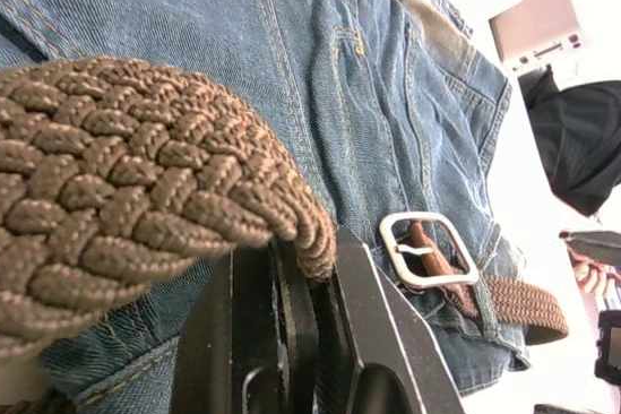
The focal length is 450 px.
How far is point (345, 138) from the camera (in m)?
0.239
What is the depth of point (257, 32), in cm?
21.4
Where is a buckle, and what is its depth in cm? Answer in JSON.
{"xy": [413, 281], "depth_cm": 22.0}
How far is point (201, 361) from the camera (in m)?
0.061
